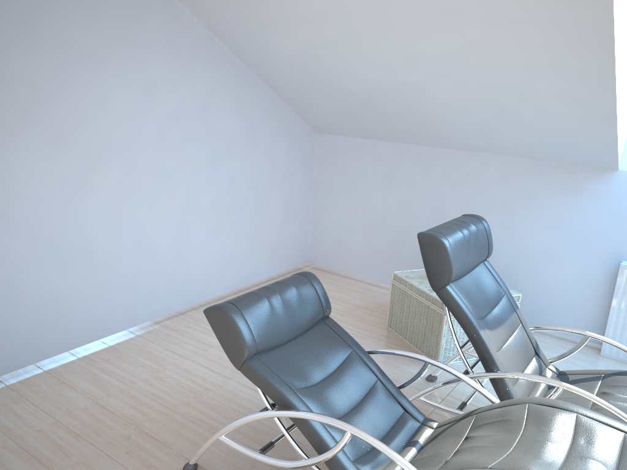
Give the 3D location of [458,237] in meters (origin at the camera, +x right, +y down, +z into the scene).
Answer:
(0.81, 0.01, 3.03)

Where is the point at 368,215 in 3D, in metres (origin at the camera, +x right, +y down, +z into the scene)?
(0.57, -0.20, 5.62)

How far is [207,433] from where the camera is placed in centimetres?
313

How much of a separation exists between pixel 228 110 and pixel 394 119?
1.45 metres

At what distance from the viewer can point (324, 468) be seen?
2902mm

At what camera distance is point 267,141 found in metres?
5.18

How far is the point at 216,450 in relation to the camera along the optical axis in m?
2.98

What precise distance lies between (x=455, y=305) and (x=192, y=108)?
8.69 feet

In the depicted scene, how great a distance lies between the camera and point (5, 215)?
10.9 feet

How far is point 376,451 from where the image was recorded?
8.20 ft

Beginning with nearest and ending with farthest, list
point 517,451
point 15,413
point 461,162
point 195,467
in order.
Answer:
1. point 517,451
2. point 195,467
3. point 15,413
4. point 461,162

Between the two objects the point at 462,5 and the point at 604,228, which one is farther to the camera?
the point at 604,228

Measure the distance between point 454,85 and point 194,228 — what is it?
2383 millimetres

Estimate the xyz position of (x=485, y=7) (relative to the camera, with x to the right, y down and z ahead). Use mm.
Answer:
(931, -1228, 2932)

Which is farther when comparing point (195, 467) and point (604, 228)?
point (604, 228)

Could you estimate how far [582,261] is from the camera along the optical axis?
4.52m

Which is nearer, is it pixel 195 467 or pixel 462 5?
pixel 195 467

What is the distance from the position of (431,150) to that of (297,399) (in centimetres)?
330

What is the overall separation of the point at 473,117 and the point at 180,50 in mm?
2306

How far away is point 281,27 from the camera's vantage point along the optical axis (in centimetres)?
388

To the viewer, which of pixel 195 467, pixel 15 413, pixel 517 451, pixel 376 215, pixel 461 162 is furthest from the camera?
pixel 376 215

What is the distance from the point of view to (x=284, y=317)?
108 inches

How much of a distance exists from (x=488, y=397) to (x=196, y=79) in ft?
10.5
